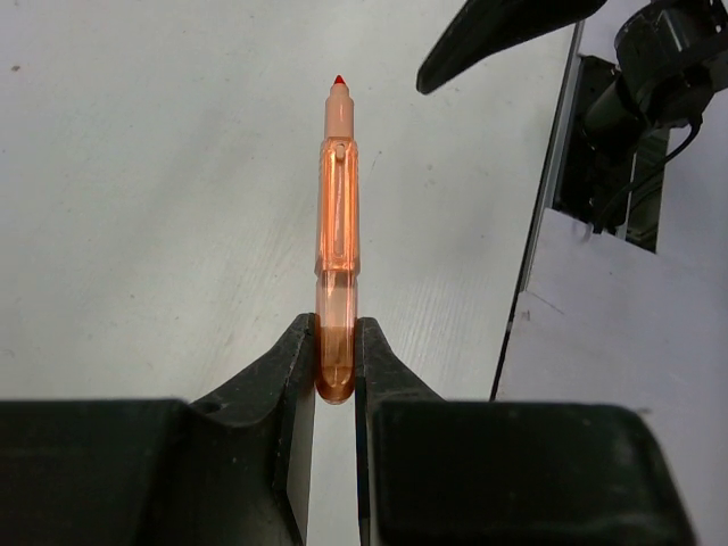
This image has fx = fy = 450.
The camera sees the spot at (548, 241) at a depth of 412 mm.
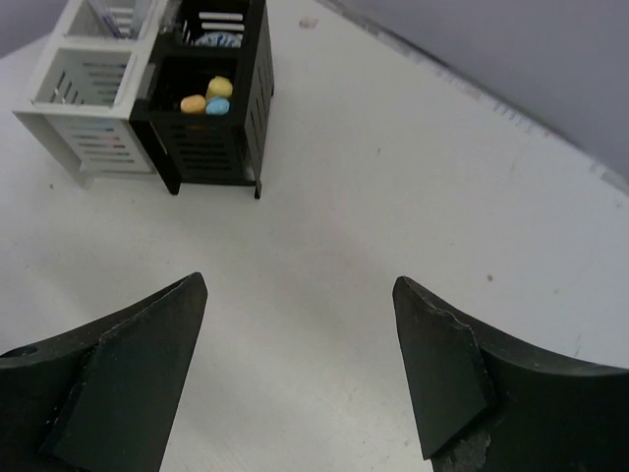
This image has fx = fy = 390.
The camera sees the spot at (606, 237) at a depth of 453 mm.
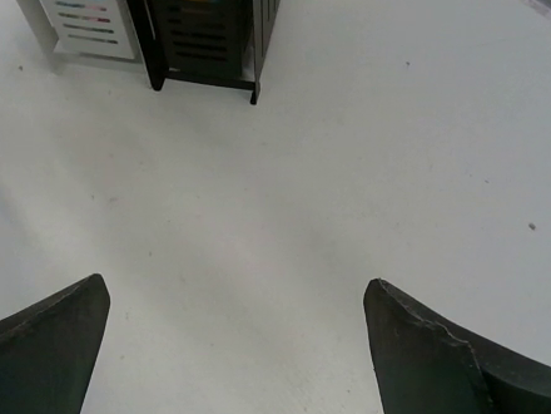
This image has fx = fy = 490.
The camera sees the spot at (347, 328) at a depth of 395 mm.
